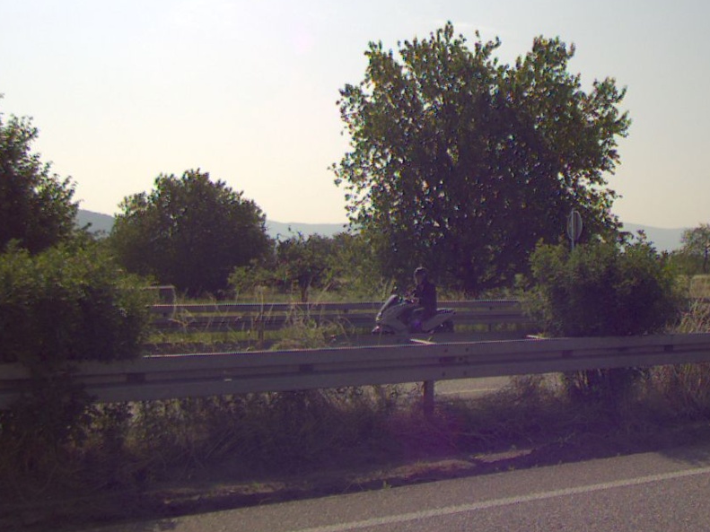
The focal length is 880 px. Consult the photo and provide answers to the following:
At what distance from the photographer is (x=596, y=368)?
869 centimetres

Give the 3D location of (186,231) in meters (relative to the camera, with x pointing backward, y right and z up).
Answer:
(-63.60, -11.96, 2.35)

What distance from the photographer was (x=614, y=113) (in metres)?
33.3

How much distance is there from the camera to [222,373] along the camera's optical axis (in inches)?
258

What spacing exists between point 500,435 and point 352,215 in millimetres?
28089

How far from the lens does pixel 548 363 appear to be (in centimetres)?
817

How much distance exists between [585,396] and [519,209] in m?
22.9

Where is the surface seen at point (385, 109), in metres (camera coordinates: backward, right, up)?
(-31.37, 1.10, 5.37)

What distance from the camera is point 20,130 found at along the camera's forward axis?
19.1m

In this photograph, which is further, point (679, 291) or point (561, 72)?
point (561, 72)

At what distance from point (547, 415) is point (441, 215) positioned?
25.7 m

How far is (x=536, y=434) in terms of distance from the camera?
7.82 meters

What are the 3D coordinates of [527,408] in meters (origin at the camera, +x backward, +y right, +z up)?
(-8.13, 1.60, -1.27)

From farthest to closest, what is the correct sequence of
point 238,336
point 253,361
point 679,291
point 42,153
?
point 42,153
point 679,291
point 238,336
point 253,361

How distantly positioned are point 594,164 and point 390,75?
28.4ft

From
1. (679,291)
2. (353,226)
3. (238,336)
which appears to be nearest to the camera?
(238,336)

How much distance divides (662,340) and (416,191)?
23.3 meters

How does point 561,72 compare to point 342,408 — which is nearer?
point 342,408

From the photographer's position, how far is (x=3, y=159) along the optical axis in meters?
17.2

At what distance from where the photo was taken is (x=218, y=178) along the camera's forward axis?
219 ft

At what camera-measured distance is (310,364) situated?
22.4 feet

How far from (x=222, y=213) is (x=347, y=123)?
31.6m

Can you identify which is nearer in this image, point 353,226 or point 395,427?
point 395,427
